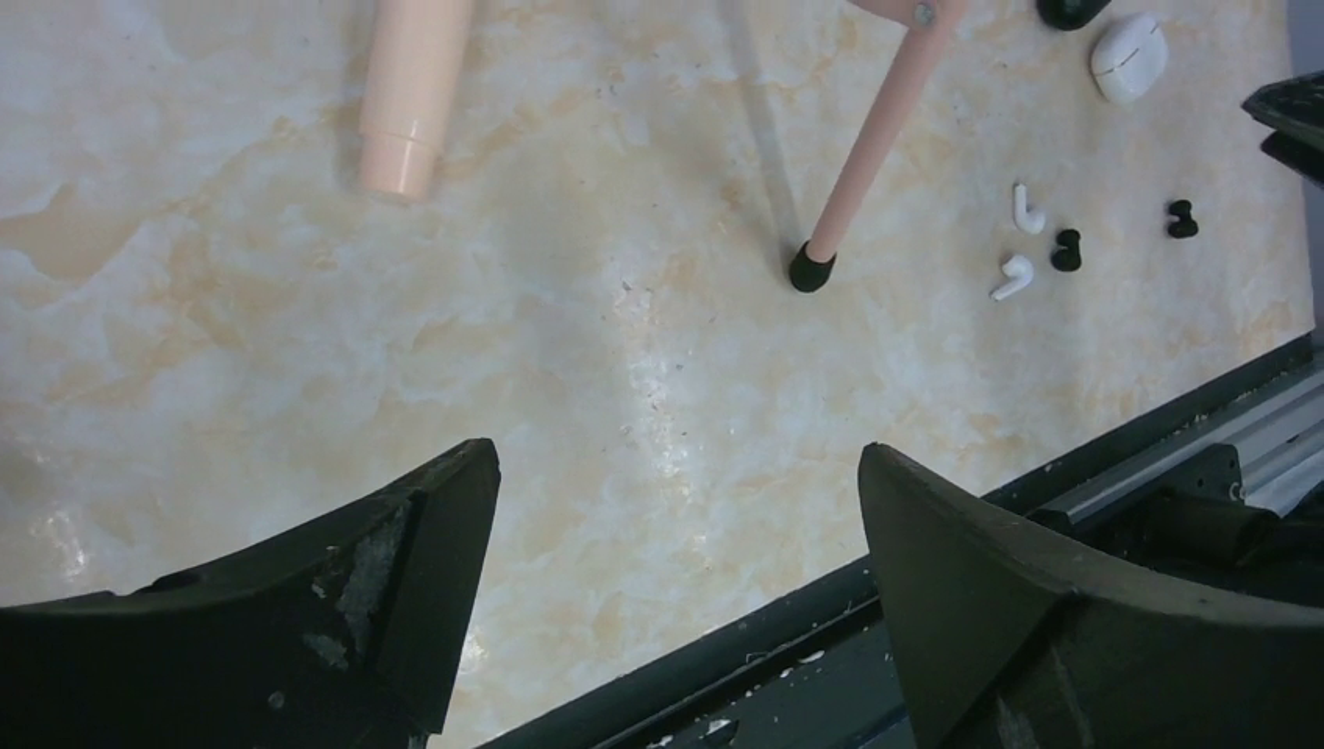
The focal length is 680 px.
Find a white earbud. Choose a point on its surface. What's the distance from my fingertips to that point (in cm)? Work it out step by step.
Where the fingertips would meet: at (672, 462), depth ≈ 14.9 cm
White earbud: at (1018, 269), depth ≈ 40.3 cm
Ahead = object depth - fingertip depth = 40.3 - 14.9 = 25.4 cm
Right of the fingertips ≈ 20.8 cm
Down from the fingertips ≈ -8.3 cm
Straight-line distance = √(ahead² + right² + down²) = √(25.4² + 20.8² + (-8.3)²) = 33.9 cm
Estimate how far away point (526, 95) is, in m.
0.289
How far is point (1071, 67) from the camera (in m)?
0.425
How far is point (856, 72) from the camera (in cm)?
35.7
